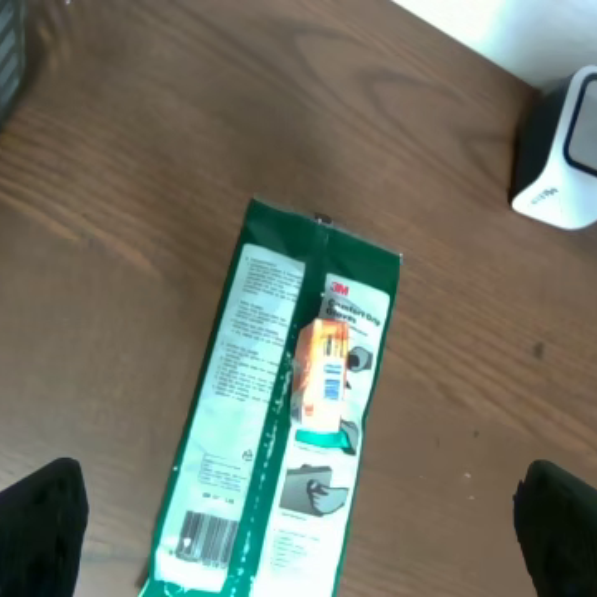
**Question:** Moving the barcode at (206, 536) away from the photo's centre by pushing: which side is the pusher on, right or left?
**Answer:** right

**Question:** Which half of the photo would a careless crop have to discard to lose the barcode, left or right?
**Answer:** left

